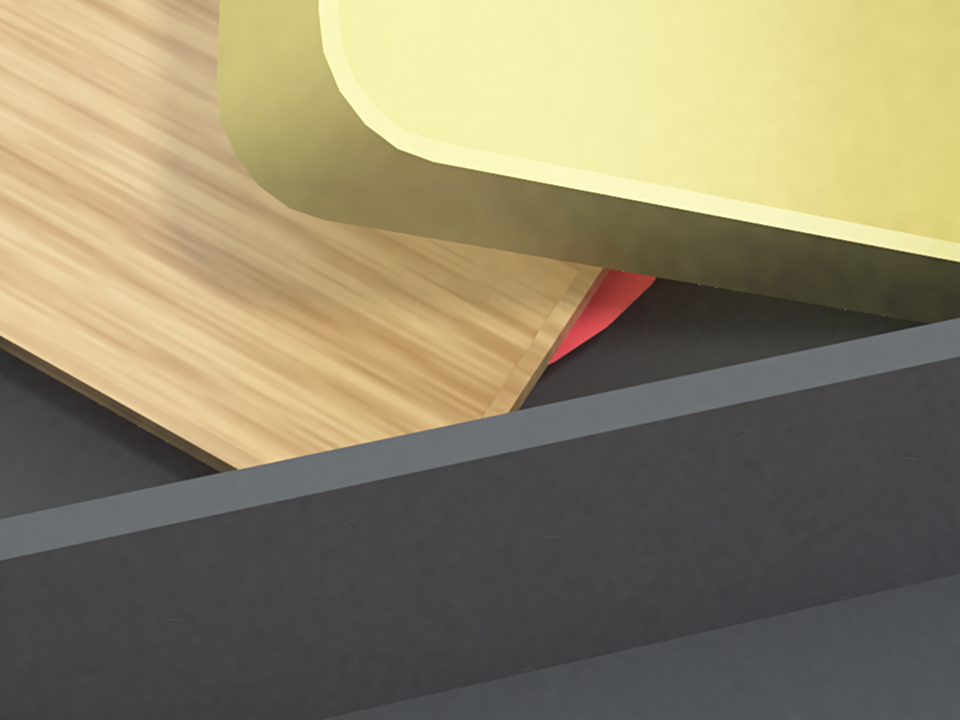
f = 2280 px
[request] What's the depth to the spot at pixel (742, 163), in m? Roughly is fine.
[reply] Approximately 0.74 m
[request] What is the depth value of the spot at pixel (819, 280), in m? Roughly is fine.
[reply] Approximately 0.72 m
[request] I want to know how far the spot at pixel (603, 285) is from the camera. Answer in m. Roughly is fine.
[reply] Approximately 0.76 m
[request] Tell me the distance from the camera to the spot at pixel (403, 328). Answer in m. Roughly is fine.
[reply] Approximately 0.74 m
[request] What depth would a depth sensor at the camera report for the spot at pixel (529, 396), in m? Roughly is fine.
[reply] Approximately 0.77 m
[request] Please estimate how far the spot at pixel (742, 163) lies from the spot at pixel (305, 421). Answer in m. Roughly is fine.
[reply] Approximately 0.16 m
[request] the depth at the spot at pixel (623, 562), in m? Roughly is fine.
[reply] Approximately 0.66 m
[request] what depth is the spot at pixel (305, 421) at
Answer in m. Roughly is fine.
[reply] Approximately 0.72 m
